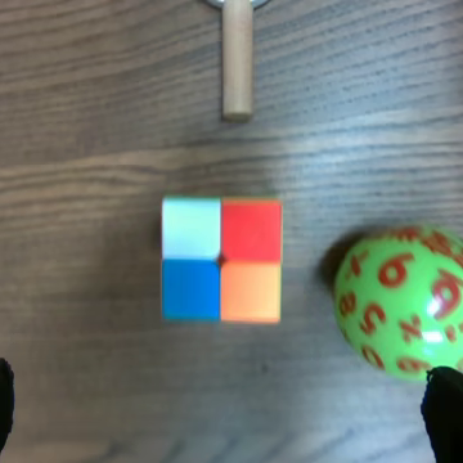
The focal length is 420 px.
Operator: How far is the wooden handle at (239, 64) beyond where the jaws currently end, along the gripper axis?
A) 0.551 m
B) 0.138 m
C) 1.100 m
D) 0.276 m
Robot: B
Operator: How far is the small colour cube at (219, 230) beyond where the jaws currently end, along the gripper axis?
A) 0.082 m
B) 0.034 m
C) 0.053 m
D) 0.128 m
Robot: A
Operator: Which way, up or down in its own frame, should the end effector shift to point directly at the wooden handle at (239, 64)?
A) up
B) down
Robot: A
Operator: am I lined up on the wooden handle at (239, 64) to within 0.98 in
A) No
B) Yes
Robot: A
